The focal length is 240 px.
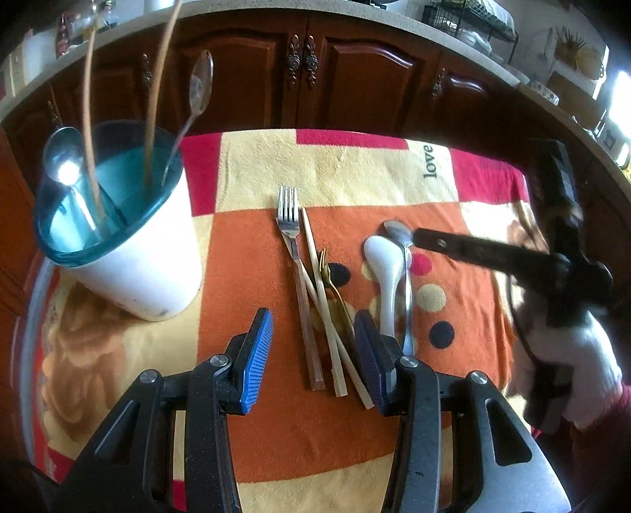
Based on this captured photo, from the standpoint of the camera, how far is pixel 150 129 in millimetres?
129

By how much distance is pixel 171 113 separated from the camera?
0.52 metres

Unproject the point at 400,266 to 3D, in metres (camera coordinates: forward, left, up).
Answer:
(0.239, -0.091, -0.008)

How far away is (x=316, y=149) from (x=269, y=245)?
0.456 ft

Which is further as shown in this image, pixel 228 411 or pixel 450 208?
pixel 450 208

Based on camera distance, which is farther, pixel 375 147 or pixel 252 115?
pixel 252 115

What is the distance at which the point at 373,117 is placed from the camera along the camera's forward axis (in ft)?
2.12

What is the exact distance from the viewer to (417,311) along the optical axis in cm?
22.0

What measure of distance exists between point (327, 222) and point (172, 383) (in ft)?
0.75

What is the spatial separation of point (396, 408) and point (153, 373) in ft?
0.28

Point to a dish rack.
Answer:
(473,19)

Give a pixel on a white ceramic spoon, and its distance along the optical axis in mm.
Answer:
(384,268), 235 mm

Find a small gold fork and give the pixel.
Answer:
[329,284]

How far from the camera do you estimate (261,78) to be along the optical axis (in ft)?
1.65

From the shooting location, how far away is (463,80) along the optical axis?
521 millimetres

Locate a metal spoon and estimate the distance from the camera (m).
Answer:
(406,268), 0.242 m

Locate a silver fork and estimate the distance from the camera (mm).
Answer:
(290, 225), 257 mm

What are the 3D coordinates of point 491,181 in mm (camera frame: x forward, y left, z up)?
(341, -331, 141)

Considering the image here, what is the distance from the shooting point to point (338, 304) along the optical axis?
214 millimetres

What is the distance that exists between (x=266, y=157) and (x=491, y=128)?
37.59 inches

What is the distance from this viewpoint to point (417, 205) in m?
0.31

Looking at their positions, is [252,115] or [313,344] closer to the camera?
[313,344]
